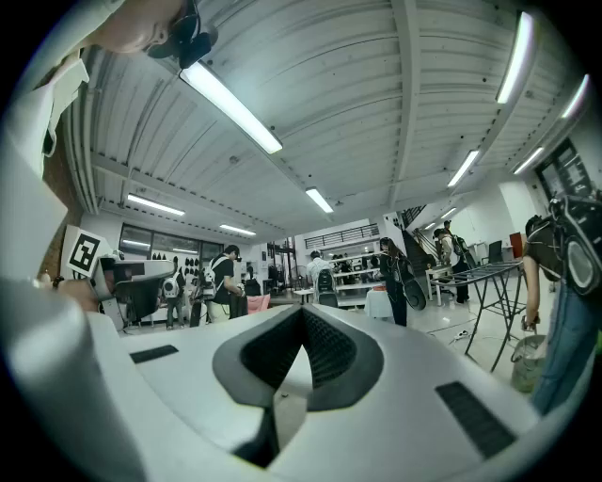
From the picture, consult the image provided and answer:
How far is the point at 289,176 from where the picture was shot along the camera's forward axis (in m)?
2.28

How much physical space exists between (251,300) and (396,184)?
12.645ft

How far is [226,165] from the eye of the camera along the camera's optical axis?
2046mm

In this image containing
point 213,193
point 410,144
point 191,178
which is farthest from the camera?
point 213,193

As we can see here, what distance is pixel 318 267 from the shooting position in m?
2.74

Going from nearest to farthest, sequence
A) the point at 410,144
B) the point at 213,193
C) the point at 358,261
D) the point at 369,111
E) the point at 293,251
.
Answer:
1. the point at 369,111
2. the point at 410,144
3. the point at 213,193
4. the point at 358,261
5. the point at 293,251

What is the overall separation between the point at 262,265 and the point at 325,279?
4.04m

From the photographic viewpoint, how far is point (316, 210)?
4.22 meters

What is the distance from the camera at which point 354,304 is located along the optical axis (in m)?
3.70

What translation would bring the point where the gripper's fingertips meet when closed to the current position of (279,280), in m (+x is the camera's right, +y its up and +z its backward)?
(-1.038, -1.835, -5.787)

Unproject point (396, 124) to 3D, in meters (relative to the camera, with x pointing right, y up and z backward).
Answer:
(1.325, 1.601, -1.517)

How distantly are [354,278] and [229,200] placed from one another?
4.32 metres

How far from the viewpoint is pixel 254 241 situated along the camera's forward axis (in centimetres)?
579.5

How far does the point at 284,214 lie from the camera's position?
4241mm

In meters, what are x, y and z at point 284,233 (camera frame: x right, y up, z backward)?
(-0.767, 0.083, -5.500)

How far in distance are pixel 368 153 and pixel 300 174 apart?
4.196ft

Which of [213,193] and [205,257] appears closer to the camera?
[213,193]

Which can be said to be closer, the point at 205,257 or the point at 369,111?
the point at 369,111

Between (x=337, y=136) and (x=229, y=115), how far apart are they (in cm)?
144.5

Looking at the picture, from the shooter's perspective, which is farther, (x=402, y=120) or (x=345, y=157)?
(x=345, y=157)

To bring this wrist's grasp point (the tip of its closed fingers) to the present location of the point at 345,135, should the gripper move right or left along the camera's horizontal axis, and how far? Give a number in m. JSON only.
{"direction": "right", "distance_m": 0.605}

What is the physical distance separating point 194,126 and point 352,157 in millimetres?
2422

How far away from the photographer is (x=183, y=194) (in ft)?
7.82

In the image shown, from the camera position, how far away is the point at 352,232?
6738mm

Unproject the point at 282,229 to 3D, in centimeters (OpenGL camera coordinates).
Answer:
(-84.0, 26.6, -548.5)

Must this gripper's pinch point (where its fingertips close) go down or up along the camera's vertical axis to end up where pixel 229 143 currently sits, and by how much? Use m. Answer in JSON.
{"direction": "up", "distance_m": 1.352}

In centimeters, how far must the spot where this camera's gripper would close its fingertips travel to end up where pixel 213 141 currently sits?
234.8
